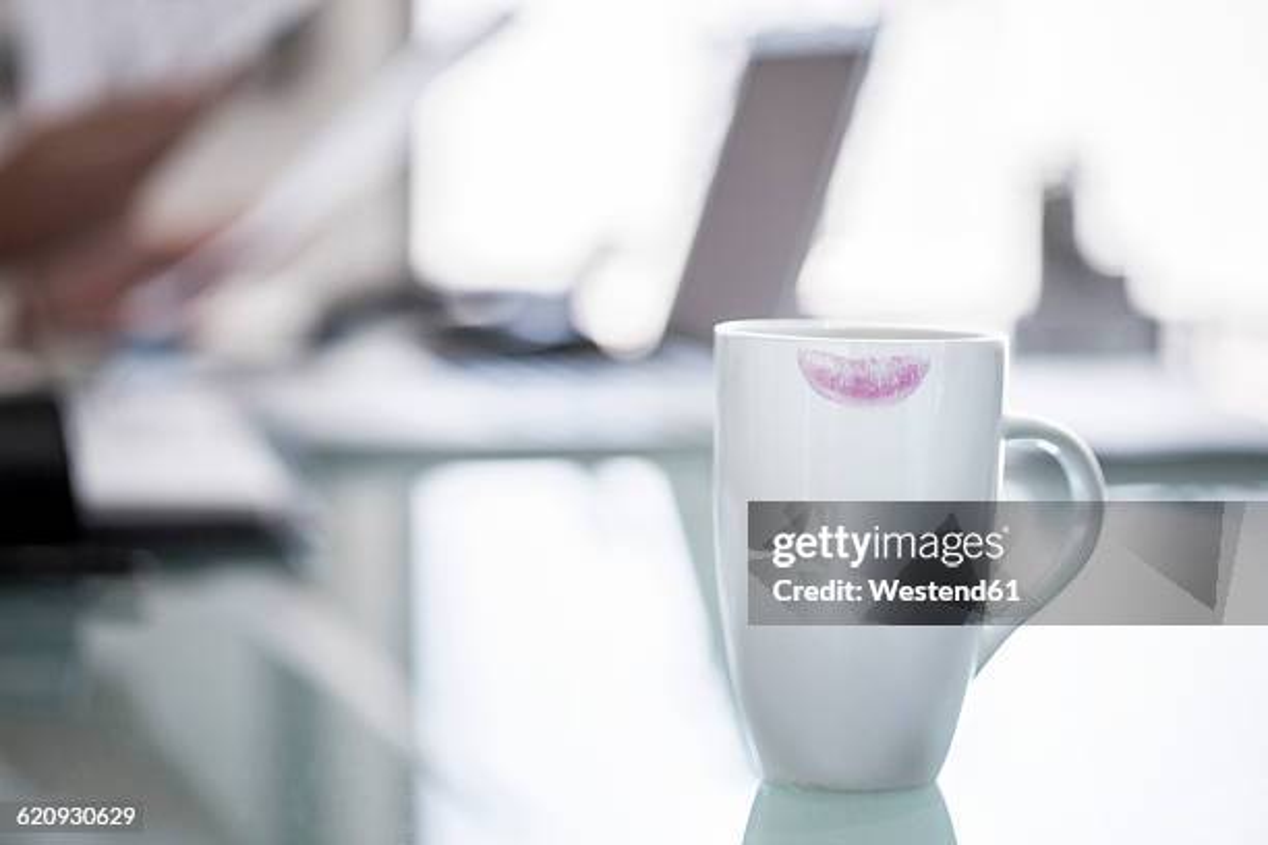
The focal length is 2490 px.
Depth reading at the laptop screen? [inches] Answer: 58.3
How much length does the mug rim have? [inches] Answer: 3.2
